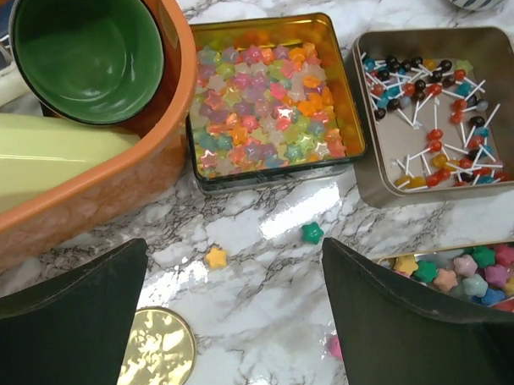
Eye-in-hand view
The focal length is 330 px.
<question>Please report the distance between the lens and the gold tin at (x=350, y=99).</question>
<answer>346 millimeters</answer>
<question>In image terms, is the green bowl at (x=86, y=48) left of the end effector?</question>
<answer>yes</answer>
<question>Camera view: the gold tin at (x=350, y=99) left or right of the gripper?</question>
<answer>right</answer>
